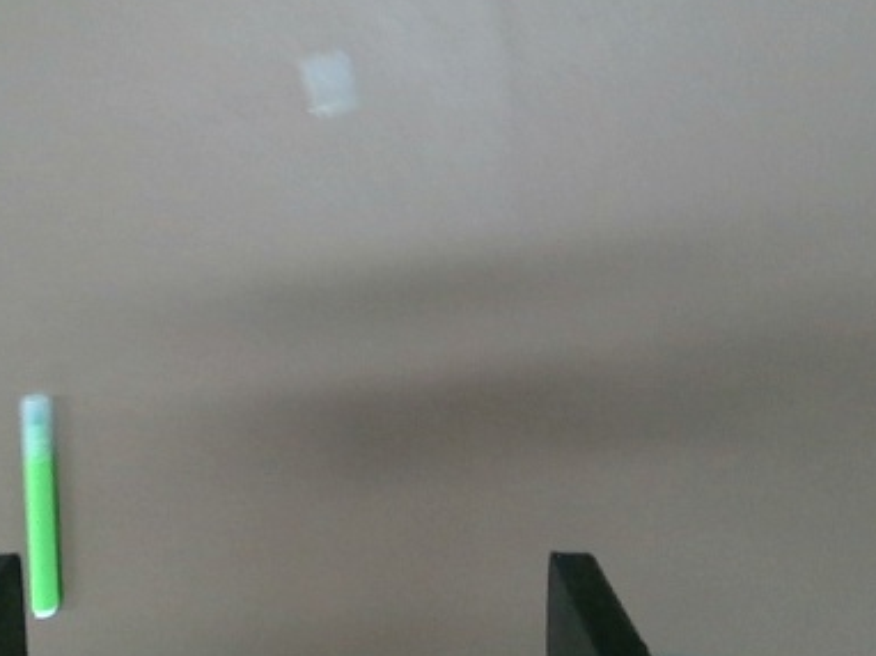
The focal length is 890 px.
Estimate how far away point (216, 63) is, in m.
0.472
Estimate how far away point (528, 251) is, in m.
0.469
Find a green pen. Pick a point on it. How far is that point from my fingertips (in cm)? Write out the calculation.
Where the fingertips would meet: pixel (288, 573), depth ≈ 16.4 cm
Green pen: pixel (40, 505), depth ≈ 50.9 cm
Forward = object depth - fingertip depth = 50.9 - 16.4 = 34.5 cm
Right of the fingertips ≈ -16.4 cm
Down from the fingertips ≈ 9.2 cm
Distance = sqrt(forward^2 + right^2 + down^2) = sqrt(34.5^2 + (-16.4)^2 + 9.2^2) = 39.3 cm
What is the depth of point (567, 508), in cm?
48.4
